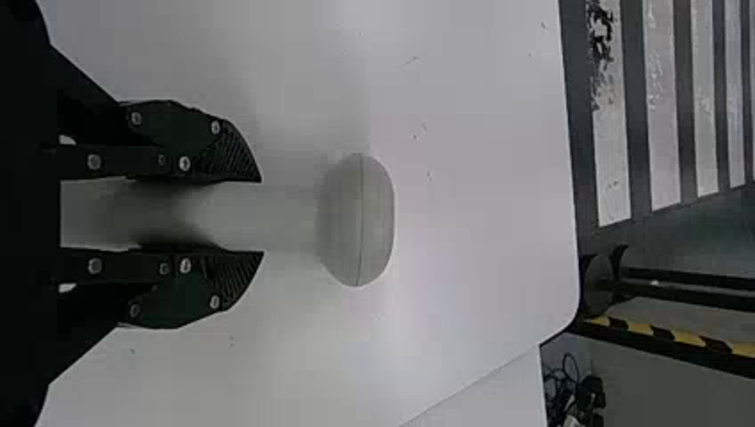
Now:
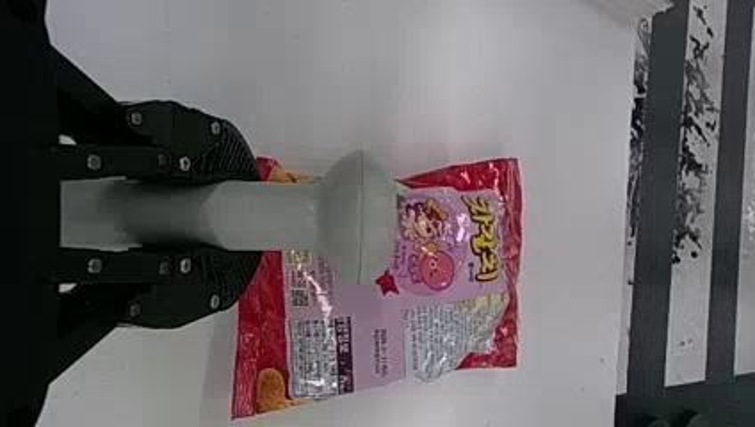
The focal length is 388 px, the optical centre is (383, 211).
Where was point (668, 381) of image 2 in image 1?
[602, 221]
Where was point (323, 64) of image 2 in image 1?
out of view
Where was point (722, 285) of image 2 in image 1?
[635, 130]
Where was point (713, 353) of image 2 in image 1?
[634, 192]
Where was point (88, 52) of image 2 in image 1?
out of view
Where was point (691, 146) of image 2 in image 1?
out of view
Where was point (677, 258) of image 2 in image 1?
[596, 106]
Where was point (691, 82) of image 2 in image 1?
out of view
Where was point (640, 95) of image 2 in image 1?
out of view
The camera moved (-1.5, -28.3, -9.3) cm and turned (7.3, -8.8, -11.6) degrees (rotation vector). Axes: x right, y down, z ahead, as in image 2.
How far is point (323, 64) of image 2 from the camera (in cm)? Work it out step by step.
Match in image 1: out of view, so can't triangulate
Depth by eye ≈ 31.3 cm
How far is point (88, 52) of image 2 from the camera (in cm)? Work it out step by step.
Match in image 1: out of view, so can't triangulate
Depth by eye ≈ 24.1 cm
